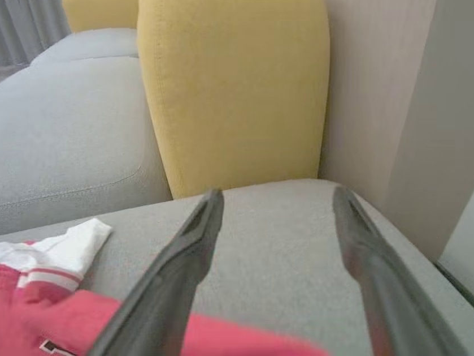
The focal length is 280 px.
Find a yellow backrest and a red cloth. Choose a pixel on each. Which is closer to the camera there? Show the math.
Yellow backrest: at (235, 28), depth ≈ 38.8 cm
Red cloth: at (26, 312), depth ≈ 20.8 cm
Compare the depths: 20.8 < 38.8
Answer: red cloth
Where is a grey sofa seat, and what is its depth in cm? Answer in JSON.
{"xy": [277, 287], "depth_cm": 27.9}
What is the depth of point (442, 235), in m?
0.615
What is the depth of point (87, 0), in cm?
213.5
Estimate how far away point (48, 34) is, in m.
2.780
